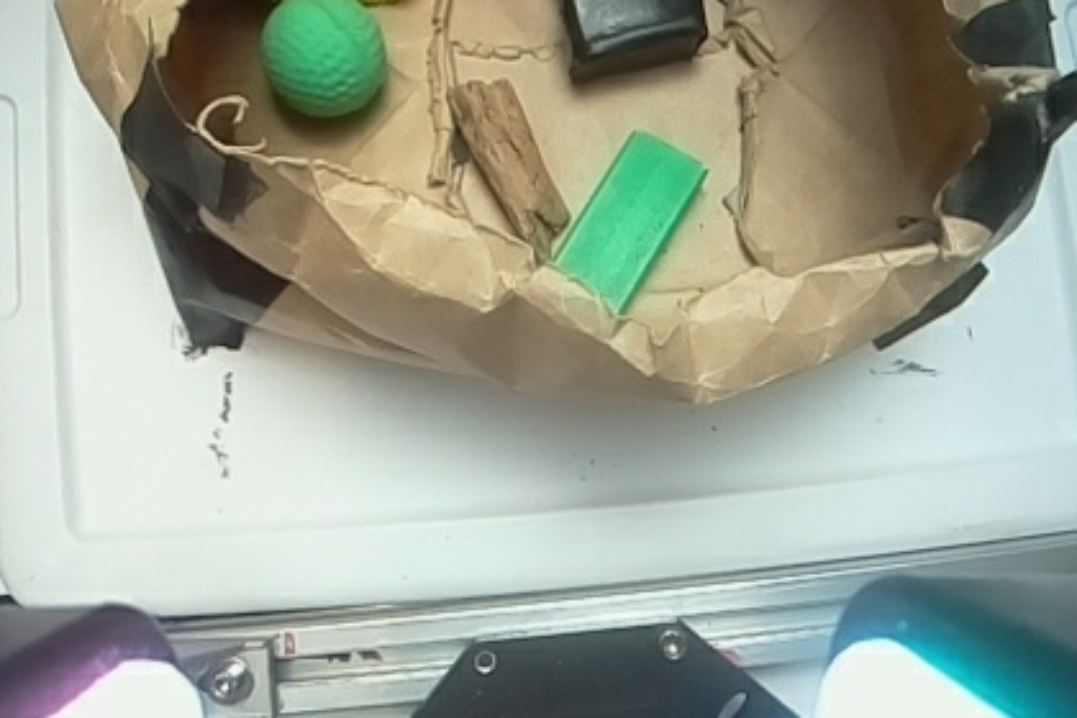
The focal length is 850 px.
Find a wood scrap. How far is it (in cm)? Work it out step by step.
Pixel: (511, 155)
Edge pixels: (484, 179), (540, 154)
Size in pixels = sqrt((540 - 484)**2 + (179 - 154)**2) = 61 px
True size ~ 2.1 cm
Depth = focal length * true size / size in pixels = 850 * 2.1 / 61 = 29.3 cm
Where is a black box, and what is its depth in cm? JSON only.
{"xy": [626, 1], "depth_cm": 27.9}
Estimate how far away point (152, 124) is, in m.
0.18
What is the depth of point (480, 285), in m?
0.19
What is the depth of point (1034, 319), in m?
0.29
